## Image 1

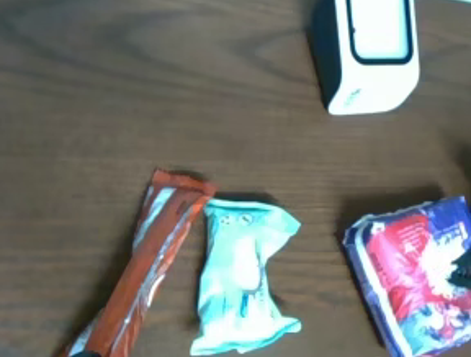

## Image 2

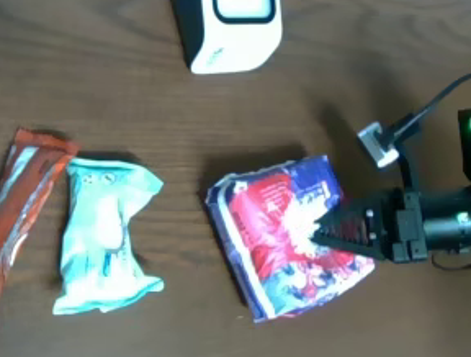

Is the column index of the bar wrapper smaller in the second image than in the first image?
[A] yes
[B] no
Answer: [A] yes
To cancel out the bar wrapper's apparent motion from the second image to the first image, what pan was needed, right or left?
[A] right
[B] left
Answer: [A] right
